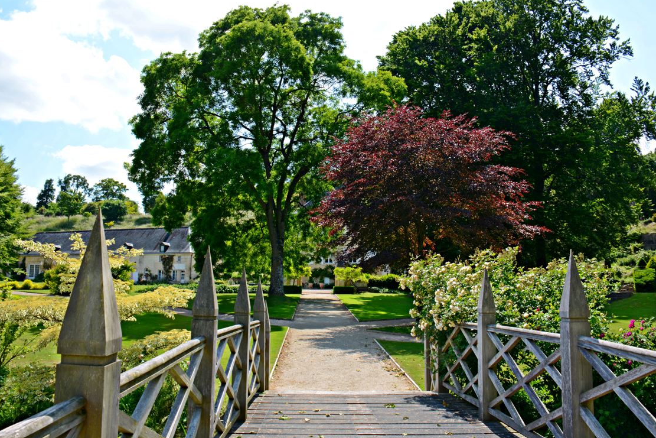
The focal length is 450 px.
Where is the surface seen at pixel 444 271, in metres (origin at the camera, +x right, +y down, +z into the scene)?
(2.21, 1.00, 8.52)

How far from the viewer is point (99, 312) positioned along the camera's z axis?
2.28 metres

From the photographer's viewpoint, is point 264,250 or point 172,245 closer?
point 264,250

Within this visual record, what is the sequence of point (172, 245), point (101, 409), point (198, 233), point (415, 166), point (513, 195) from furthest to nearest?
point (172, 245) → point (198, 233) → point (513, 195) → point (415, 166) → point (101, 409)

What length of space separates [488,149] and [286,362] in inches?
394

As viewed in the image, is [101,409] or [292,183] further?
[292,183]

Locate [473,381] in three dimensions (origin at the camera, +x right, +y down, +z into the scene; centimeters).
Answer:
(205, 229, 634)

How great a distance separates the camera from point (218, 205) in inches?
1148

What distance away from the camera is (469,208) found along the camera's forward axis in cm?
1569

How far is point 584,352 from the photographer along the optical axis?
412cm

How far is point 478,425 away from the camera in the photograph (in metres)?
5.61

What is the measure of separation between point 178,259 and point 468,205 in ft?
153

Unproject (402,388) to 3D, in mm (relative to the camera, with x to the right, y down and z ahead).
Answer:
(1542, 3506, 9303)

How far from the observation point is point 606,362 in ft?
16.0

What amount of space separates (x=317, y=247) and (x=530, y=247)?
15880mm

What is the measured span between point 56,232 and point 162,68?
45.1 m

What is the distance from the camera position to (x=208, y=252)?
4.34m

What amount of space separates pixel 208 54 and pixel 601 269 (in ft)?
79.1

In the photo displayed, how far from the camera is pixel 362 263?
1663 centimetres

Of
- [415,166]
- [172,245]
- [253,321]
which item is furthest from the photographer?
[172,245]

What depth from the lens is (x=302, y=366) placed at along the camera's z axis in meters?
11.3

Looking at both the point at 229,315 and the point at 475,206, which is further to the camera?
the point at 229,315

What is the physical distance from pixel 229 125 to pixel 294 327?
13517 millimetres
